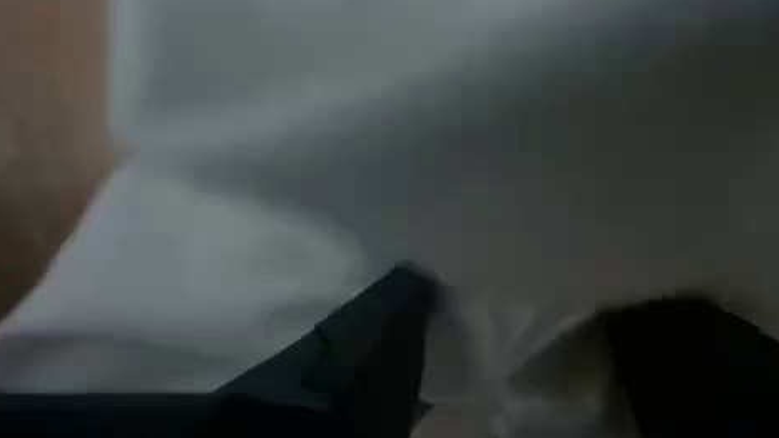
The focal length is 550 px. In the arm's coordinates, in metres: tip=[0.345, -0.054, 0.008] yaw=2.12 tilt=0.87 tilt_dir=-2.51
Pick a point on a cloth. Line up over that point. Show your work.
Cloth: at (510, 345)
Where the gripper would land: (515, 280)
Error right in the image ≈ -0.001 m
Error up in the image ≈ -0.013 m
Image right, in the arm's axes = (cos(yaw), sin(yaw)) = (cos(2.12), sin(2.12)) = (-0.522, 0.853)
Image up, in the arm's axes = (-sin(yaw), cos(yaw)) = (-0.853, -0.522)
Move = error right × image right + error up × image up = -0.001 × (-0.522, 0.853) + (-0.013) × (-0.853, -0.522) = (0.012, 0.006) m
Target = tip + move = (0.345, -0.054) + (0.012, 0.006) = (0.357, -0.048) m
Length of the move = √(0.012² + 0.006²) = 0.013 m
Lined up already (within 0.02 m)? 0.013 < 0.02, so yes
